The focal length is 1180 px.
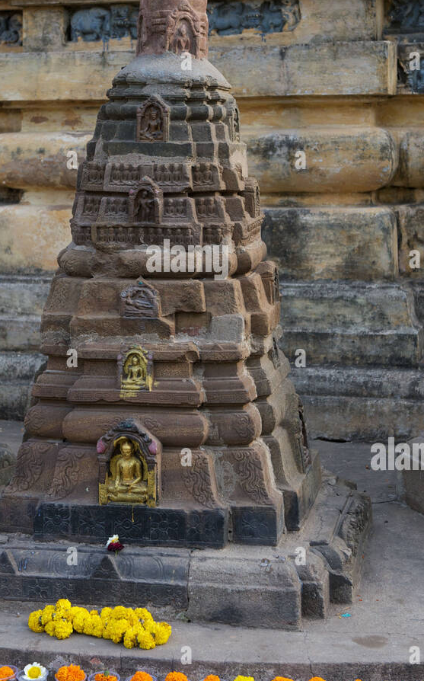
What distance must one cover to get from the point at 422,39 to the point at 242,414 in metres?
4.95

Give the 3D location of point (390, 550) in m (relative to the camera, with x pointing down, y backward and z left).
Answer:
(1.36, -7.75, -1.16)

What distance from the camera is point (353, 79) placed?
33.5ft

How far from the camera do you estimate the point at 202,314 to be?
7.01m

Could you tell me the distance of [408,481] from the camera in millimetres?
8623

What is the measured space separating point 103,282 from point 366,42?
439cm

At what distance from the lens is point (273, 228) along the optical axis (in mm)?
10452

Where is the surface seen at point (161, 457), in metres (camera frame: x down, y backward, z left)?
(0.67, -6.83, 0.29)

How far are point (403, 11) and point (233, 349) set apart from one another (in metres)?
4.92

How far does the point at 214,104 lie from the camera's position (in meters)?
7.22

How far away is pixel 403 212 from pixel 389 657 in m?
5.31

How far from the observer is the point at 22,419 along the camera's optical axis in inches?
423

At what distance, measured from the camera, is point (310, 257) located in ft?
34.1

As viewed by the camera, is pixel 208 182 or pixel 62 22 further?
pixel 62 22

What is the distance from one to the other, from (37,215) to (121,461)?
4817 millimetres

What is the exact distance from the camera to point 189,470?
6.84 meters

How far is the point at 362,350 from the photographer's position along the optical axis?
1013 centimetres

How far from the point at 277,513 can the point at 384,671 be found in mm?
1143

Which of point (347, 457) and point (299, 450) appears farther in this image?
point (347, 457)

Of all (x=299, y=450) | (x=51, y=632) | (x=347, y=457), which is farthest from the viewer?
(x=347, y=457)

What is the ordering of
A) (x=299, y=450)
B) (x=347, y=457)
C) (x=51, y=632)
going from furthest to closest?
(x=347, y=457), (x=299, y=450), (x=51, y=632)

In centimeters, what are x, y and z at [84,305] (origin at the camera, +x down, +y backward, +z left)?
(-21, -703, 76)

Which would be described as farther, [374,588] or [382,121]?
[382,121]
